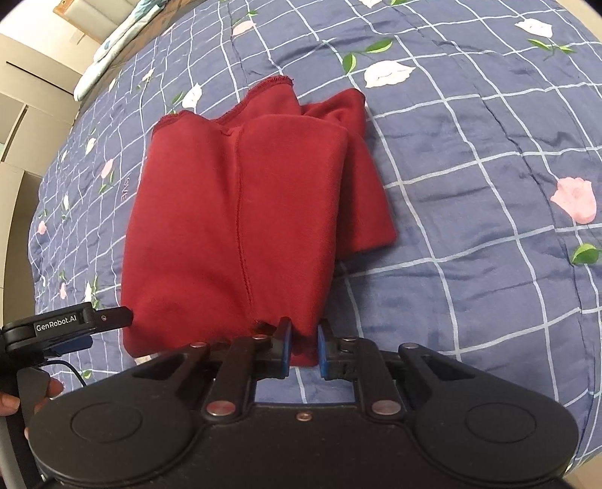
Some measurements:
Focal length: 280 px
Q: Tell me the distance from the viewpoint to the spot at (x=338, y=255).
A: 7.3 inches
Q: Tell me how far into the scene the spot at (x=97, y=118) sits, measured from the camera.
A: 20.5 inches
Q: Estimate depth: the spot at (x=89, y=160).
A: 19.3 inches
